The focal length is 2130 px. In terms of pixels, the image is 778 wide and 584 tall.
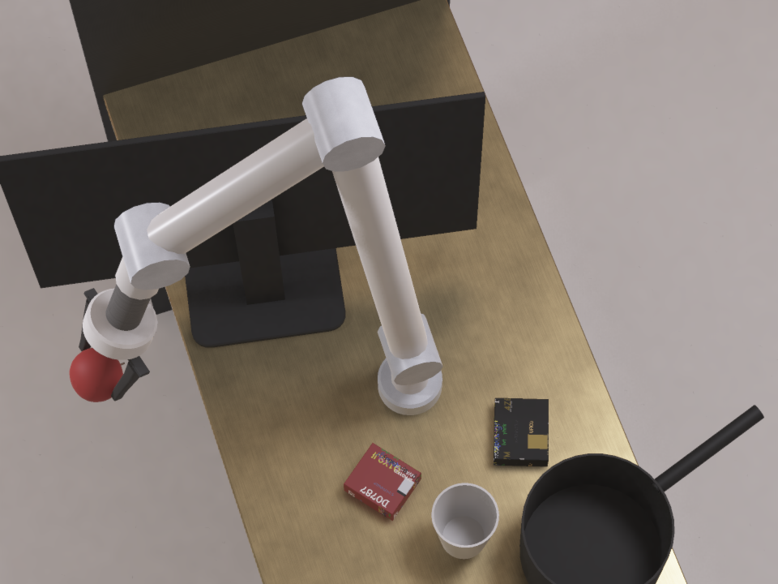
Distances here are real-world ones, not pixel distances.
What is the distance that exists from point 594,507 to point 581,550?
6.4 cm

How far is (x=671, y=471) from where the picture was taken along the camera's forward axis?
9.204 ft

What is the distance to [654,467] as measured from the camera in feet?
12.46

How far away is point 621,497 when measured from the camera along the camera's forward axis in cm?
291.2

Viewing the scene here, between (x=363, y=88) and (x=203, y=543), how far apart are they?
167.6cm

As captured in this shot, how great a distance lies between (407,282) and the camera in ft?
8.57

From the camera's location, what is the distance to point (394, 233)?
97.46 inches

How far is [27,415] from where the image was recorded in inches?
151.49

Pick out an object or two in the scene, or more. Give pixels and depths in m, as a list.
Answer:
- box [382,481]: 2.898 m

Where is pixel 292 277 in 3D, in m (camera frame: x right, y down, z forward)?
(-0.138, -0.020, 3.043)

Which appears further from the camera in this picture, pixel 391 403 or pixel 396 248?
pixel 391 403

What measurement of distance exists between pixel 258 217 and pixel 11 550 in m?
1.22

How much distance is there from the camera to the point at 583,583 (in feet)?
9.39

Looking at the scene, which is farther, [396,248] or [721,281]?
[721,281]

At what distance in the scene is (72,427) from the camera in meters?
3.84

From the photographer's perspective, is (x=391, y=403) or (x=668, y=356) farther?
(x=668, y=356)

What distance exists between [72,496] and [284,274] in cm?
93.2

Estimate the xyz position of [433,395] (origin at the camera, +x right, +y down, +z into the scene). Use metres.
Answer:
(0.061, 0.143, 2.942)
